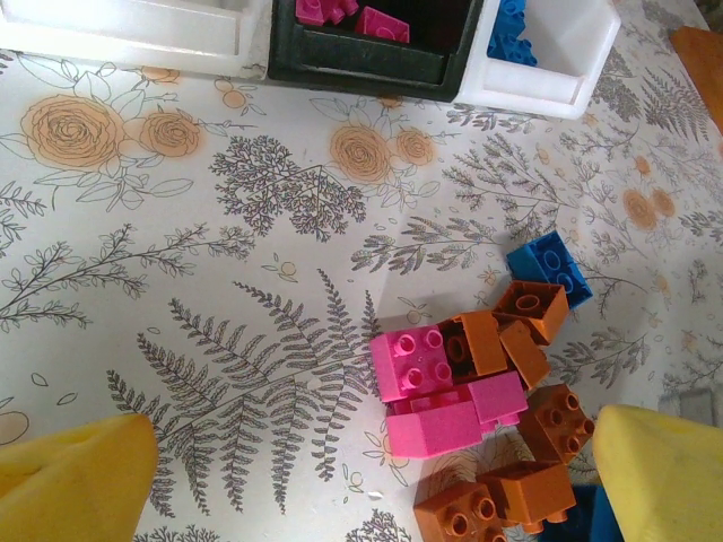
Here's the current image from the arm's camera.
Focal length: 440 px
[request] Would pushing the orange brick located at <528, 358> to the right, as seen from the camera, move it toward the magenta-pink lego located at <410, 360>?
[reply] no
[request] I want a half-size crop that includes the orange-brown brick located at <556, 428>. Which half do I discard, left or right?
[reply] left
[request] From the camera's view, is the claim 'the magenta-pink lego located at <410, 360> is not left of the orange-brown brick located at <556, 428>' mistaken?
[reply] yes
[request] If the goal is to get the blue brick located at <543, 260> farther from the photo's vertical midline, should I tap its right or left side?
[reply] left
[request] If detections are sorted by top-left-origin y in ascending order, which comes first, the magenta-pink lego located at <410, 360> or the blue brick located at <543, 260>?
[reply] the blue brick
